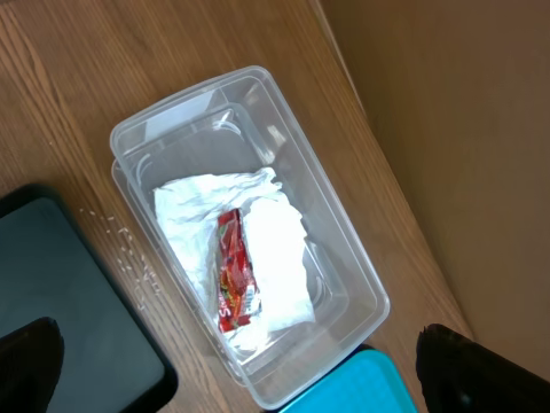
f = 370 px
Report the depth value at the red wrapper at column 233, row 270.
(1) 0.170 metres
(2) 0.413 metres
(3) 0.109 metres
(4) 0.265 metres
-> (2) 0.413 metres
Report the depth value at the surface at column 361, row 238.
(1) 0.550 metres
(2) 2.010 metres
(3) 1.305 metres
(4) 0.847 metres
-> (1) 0.550 metres
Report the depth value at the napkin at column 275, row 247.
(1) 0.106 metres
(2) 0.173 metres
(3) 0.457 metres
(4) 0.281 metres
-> (3) 0.457 metres
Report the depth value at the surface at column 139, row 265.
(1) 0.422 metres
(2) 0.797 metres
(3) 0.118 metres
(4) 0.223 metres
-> (1) 0.422 metres
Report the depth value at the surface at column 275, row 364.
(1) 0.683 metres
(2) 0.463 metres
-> (2) 0.463 metres
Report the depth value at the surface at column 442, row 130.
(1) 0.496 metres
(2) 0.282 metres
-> (1) 0.496 metres
